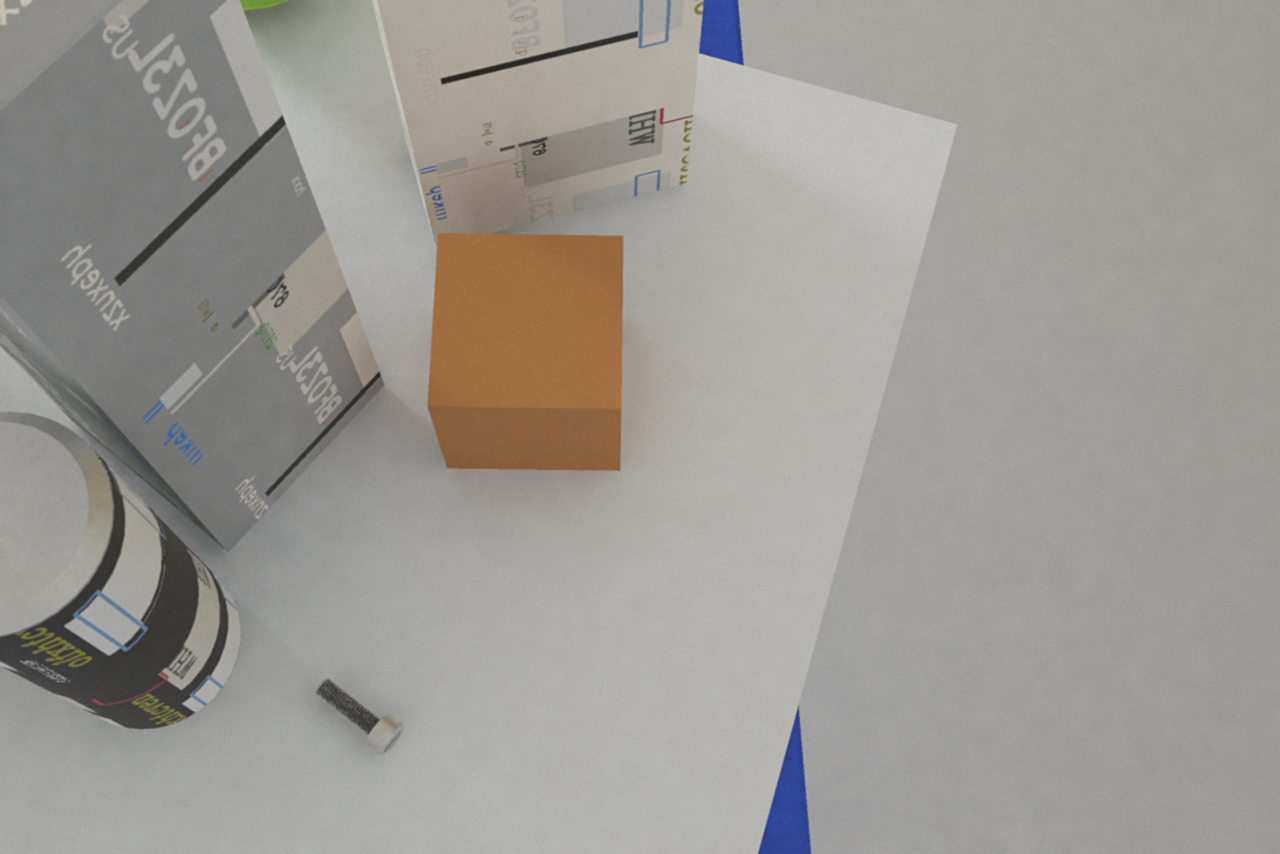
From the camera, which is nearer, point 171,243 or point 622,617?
point 171,243

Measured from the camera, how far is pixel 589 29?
419 millimetres

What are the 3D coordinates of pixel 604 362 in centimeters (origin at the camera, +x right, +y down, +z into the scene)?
(-1.0, -1.9, 43.6)

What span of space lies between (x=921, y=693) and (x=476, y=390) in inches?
33.52

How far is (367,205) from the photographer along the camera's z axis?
515 millimetres

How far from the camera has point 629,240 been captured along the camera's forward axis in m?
0.512

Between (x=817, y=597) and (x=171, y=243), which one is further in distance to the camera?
(x=817, y=597)

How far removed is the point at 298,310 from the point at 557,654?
0.437 feet

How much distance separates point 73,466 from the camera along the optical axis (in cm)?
34.0

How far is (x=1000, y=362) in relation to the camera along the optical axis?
1309mm

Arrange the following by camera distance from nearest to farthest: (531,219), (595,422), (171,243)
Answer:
1. (171,243)
2. (595,422)
3. (531,219)

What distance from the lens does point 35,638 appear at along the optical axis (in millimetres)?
339

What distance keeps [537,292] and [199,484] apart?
4.35 inches

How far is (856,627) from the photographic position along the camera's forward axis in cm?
122.5

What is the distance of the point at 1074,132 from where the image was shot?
4.559 ft

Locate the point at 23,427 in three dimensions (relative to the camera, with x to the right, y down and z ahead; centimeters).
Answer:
(-14.0, 0.0, 34.3)

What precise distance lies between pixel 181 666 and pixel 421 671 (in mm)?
76
